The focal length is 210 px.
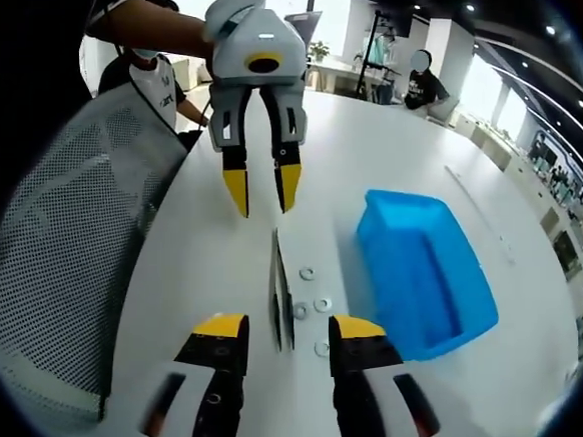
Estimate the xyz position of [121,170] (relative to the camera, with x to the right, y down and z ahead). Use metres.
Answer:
(-0.208, -0.060, 0.194)

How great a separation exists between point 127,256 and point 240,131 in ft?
0.62

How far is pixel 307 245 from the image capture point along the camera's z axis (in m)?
0.22

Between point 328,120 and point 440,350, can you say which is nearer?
point 440,350

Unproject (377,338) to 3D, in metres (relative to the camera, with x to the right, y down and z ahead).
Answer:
(0.038, 0.054, 0.078)

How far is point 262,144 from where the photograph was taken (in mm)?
355

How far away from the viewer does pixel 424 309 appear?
0.17 metres

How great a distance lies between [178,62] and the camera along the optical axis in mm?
2617

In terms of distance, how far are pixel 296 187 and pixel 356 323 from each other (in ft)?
0.45

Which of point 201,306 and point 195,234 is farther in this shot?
point 195,234

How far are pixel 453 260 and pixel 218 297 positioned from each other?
0.825 feet

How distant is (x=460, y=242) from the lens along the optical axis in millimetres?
184

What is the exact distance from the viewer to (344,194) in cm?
28.2

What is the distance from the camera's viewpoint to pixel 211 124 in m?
0.17

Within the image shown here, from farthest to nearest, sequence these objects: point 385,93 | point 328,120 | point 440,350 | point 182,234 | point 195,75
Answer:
point 195,75 > point 385,93 > point 328,120 > point 182,234 > point 440,350

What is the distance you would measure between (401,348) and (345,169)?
27.1cm

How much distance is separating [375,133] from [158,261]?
51.6 cm

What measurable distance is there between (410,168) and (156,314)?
461mm

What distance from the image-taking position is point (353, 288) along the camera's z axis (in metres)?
0.19

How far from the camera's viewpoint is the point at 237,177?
18.2cm

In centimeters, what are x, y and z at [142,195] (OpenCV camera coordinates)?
(-19.6, -3.1, 22.9)

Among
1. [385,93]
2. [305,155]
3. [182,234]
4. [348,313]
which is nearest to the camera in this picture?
[348,313]

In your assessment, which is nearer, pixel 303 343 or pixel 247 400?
pixel 247 400
